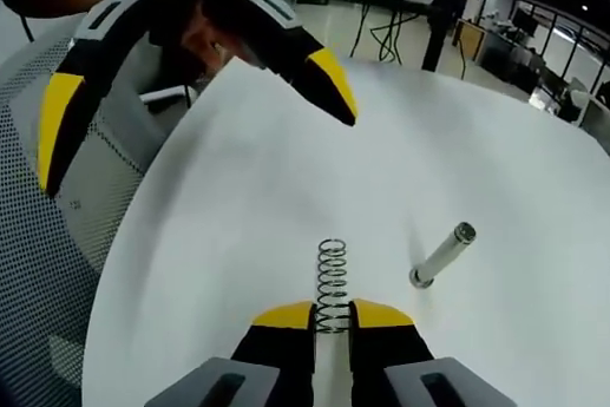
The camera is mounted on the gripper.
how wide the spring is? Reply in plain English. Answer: Looks like 2 centimeters.
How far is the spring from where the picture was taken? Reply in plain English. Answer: The camera is 15 centimeters from the spring.
